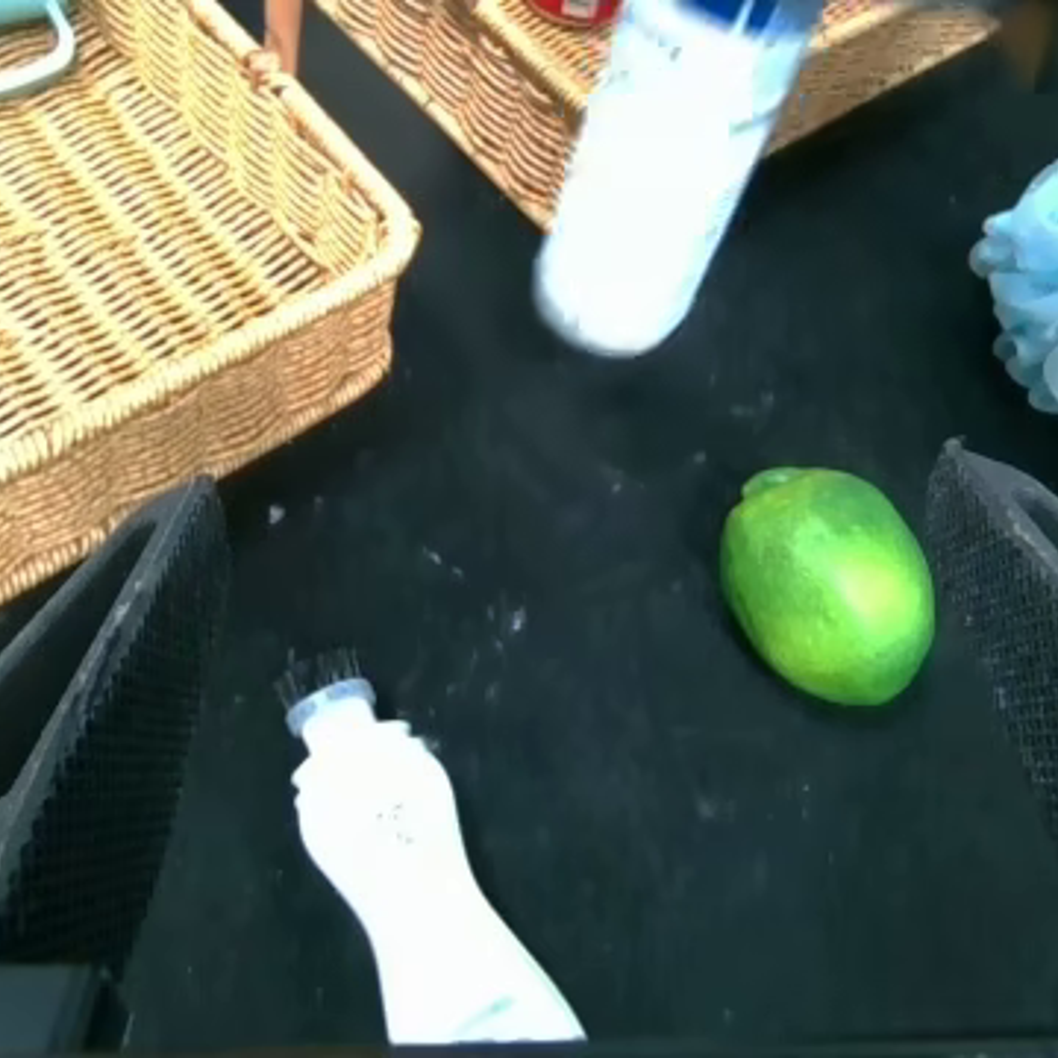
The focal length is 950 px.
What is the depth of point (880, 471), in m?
0.388
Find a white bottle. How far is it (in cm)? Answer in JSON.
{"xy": [703, 54], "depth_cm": 23.6}
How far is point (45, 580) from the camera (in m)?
0.299
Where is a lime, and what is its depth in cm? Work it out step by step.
Position in the image: (827, 586)
Opposite edges: (827, 471), (827, 700)
Size in pixels = 700 - 471 = 229 px
Real size ≈ 7.5 cm
Distance = focal length * real size / size in pixels = 950 * 7.5 / 229 = 31.1 cm
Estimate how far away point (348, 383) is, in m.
0.345
